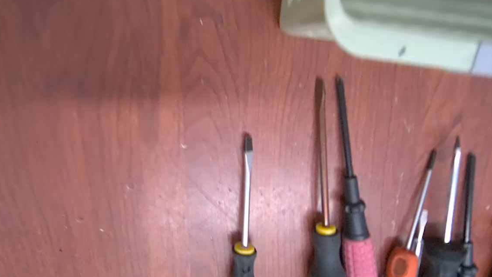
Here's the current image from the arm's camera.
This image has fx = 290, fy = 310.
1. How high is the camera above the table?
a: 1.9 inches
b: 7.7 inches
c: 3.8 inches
b
